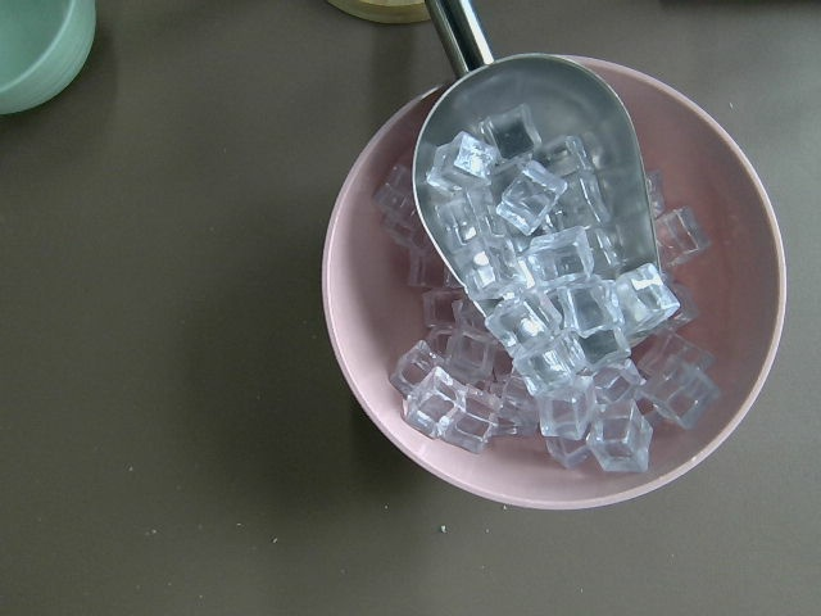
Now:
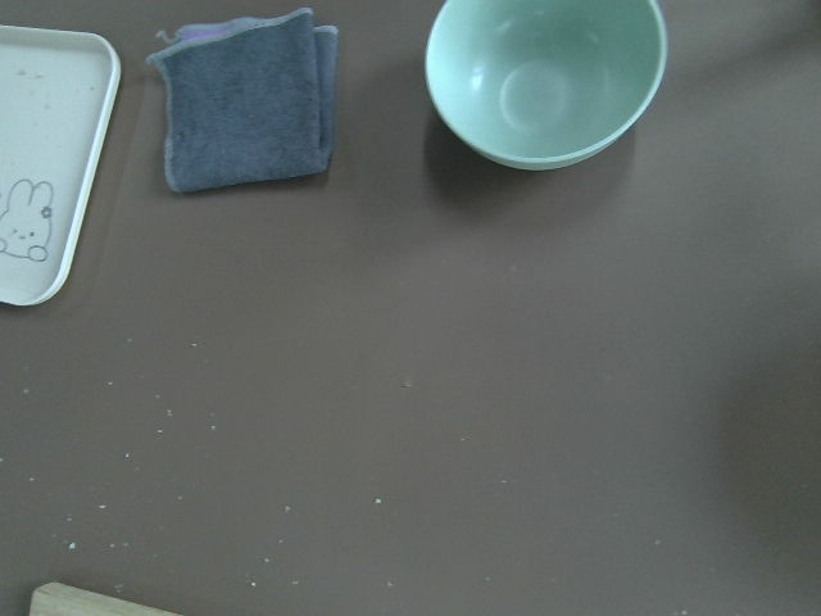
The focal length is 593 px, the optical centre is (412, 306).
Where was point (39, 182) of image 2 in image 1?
out of view
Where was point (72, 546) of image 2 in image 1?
out of view
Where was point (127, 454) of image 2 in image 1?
out of view
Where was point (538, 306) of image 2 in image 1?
[25, 253]
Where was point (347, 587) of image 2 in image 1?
out of view
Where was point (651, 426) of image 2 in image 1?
[127, 359]
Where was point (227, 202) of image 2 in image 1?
out of view
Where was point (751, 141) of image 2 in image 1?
[214, 81]
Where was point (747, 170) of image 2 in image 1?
[210, 108]
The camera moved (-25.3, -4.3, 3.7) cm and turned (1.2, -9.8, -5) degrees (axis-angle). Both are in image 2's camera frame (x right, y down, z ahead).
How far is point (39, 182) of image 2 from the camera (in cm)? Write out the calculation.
Same point in image 1: out of view, so can't triangulate
Depth ≈ 46.9 cm
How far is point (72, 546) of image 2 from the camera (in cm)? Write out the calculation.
Same point in image 1: out of view, so can't triangulate
Depth ≈ 42.1 cm
